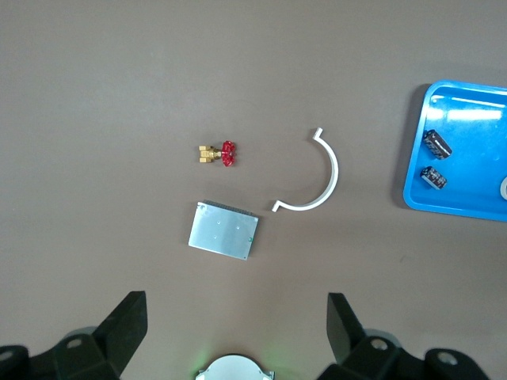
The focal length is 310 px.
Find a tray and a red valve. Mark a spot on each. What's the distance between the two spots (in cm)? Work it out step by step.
Tray: pixel (465, 112), depth ≈ 63.7 cm
Red valve: pixel (227, 148), depth ≈ 61.6 cm
Gap across the image ≈ 50.1 cm
Depth gap = 63.7 − 61.6 = 2.1 cm
Distance = √(gap across the image² + depth gap²) = √(50.1² + 2.1²) = 50.1 cm
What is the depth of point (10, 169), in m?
0.67
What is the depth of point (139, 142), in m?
0.65
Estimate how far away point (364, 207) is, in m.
0.68
